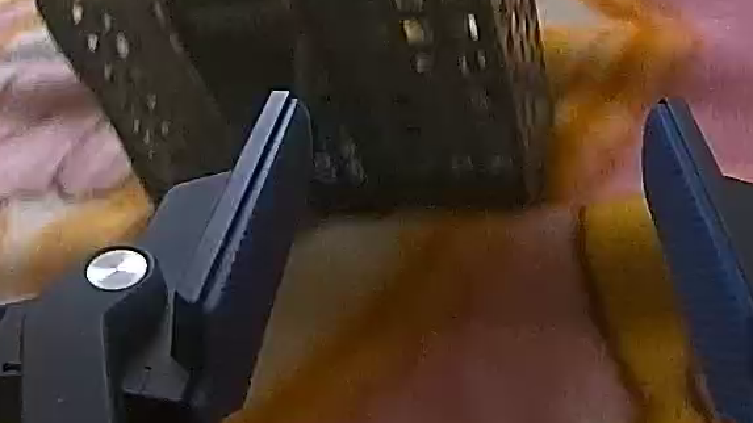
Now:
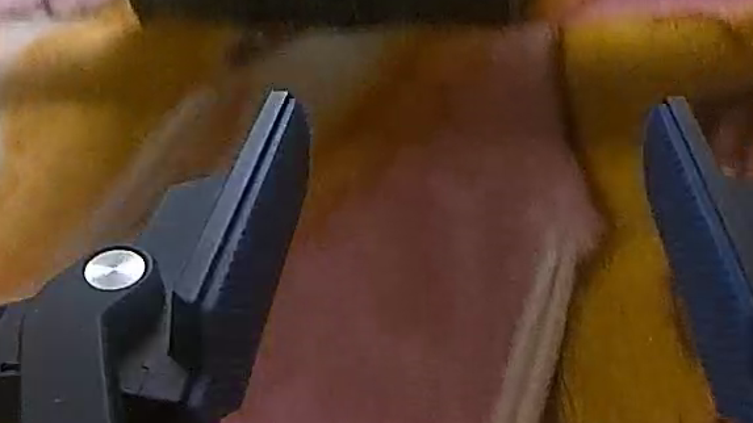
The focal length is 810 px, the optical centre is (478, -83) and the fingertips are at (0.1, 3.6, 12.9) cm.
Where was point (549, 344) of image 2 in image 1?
out of view
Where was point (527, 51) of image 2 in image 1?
[548, 233]
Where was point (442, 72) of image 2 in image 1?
[463, 258]
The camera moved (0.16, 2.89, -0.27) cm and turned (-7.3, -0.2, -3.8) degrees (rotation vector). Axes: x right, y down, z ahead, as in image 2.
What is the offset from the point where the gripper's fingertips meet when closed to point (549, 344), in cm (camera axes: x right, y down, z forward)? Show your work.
In image 1: out of view, so can't triangulate
Depth by eye ≈ 18.6 cm
Right of the camera ≈ 1.8 cm
Down from the camera ≈ 10.9 cm
Offset = (right, down, depth) - fingertips = (1.8, 10.9, 18.6) - (0.1, 3.6, 12.9) = (1.7, 7.3, 5.7) cm
Between the fingers? no
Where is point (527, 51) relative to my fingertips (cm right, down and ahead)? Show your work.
In image 1: (548, 233)
Lens distortion: too large to triangulate
Depth by eye ≈ 26.6 cm
Right of the camera = (x - centre x) * depth / focal length = (527 - 478) * 26.6 / 810 = 1.6 cm
Down from the camera = (y - centre y) * depth / focal length = (51 - (-83)) * 26.6 / 810 = 4.4 cm
Offset = (right, down, depth) - fingertips = (1.6, 4.4, 26.6) - (0.1, 3.6, 12.9) = (1.5, 0.8, 13.7) cm
Between the fingers? no
